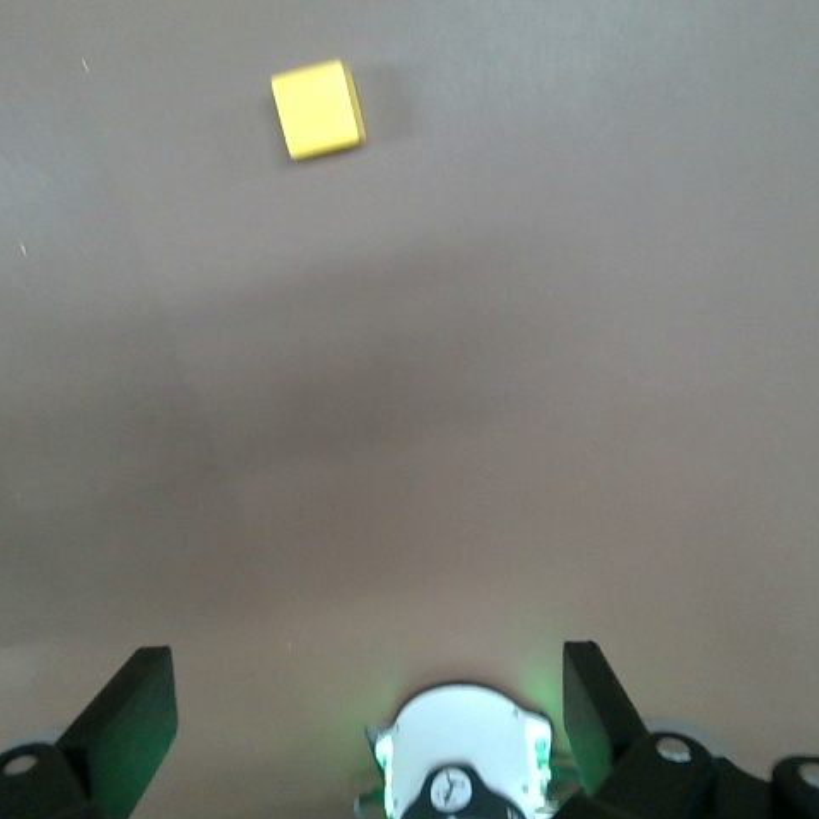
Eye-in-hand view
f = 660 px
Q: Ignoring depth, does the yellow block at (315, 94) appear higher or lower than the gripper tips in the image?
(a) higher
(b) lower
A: a
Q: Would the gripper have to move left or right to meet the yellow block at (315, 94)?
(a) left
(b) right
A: a
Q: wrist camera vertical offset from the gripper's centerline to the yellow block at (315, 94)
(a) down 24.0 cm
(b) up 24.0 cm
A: b
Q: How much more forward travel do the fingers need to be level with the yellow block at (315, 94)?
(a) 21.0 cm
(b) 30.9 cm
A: b
